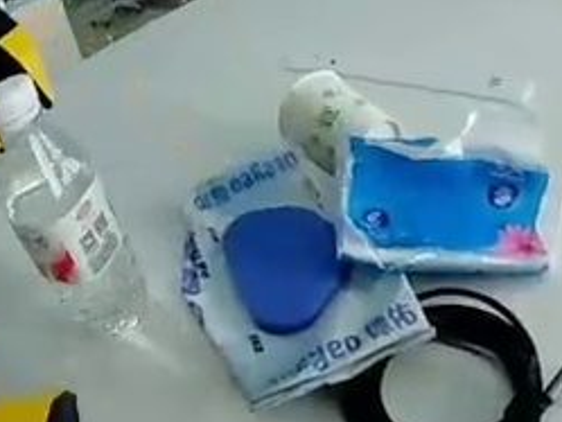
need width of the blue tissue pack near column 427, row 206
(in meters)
0.079 meters

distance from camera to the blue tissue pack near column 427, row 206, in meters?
0.308 meters

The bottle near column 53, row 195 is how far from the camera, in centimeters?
22.4 centimeters

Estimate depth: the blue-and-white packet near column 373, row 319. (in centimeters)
27.1 centimeters

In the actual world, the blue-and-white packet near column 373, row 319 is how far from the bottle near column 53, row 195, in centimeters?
19.4 centimeters

